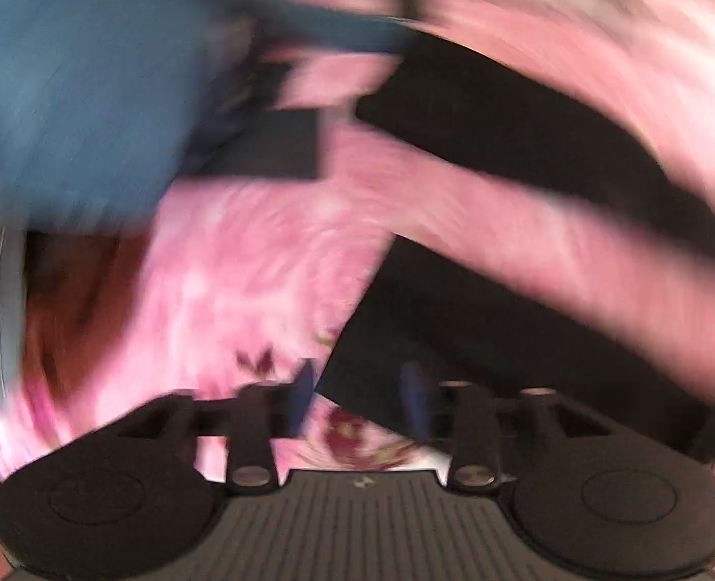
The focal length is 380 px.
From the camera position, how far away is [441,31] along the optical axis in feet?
1.51

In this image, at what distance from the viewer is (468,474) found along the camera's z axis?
0.06 meters

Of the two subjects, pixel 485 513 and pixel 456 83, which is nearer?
pixel 485 513

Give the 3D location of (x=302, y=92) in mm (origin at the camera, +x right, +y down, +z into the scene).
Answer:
(-66, -232, 405)

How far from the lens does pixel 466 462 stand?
6.6 cm

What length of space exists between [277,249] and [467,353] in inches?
7.12

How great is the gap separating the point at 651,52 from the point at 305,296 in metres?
0.76

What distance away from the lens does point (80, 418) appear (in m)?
0.28

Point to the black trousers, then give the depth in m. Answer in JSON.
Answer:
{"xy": [473, 316], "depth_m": 0.314}

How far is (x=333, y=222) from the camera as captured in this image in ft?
1.08

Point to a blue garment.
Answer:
[79, 102]

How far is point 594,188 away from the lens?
351mm

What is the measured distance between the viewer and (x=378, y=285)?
1.041 ft

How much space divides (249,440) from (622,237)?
0.41 m

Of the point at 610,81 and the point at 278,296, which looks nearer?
the point at 278,296

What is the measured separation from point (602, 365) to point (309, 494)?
1.084 ft

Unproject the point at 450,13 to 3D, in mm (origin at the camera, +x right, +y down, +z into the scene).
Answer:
(147, -450, 486)

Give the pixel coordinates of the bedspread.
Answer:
(247,265)

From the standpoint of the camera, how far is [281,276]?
310mm

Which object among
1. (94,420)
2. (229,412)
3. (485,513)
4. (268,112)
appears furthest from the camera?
(268,112)
